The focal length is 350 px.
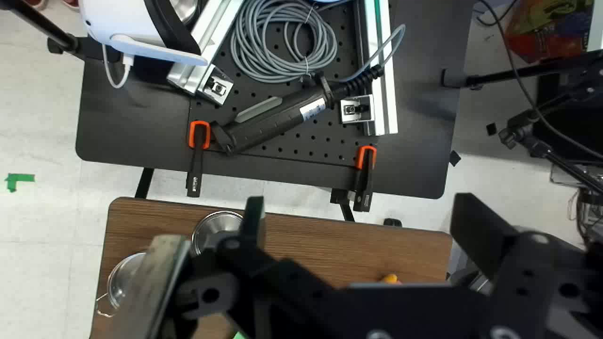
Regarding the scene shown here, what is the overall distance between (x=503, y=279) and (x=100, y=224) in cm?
130.1

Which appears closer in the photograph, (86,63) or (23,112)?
(86,63)

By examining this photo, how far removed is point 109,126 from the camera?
49.6 centimetres

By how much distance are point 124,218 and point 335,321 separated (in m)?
0.53

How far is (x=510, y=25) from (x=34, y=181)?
191.4 centimetres

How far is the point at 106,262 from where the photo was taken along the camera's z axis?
0.52 meters

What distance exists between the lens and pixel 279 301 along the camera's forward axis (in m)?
0.09

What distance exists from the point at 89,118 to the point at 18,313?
3.383ft

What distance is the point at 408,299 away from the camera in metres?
0.09

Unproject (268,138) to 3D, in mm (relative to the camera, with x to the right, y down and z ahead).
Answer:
(-51, -47, 506)

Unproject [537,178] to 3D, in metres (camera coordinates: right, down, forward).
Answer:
(1.117, 0.037, 1.649)

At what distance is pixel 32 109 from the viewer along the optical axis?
1073 mm

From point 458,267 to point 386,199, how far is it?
36.2cm

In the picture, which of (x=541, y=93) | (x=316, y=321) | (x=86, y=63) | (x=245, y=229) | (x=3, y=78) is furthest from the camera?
(x=541, y=93)

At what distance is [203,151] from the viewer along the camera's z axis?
20.17 inches

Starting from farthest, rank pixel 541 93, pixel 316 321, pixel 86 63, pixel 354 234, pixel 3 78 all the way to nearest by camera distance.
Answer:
pixel 541 93 > pixel 3 78 > pixel 354 234 > pixel 86 63 > pixel 316 321

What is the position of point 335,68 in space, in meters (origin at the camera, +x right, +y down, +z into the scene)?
(0.052, -0.168, 0.568)

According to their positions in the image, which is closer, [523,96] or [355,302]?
[355,302]

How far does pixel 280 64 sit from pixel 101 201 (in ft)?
3.04

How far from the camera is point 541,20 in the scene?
136.0 cm

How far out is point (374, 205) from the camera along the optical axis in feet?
4.61

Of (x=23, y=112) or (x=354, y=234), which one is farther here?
(x=23, y=112)

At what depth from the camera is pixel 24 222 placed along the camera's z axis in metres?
1.10
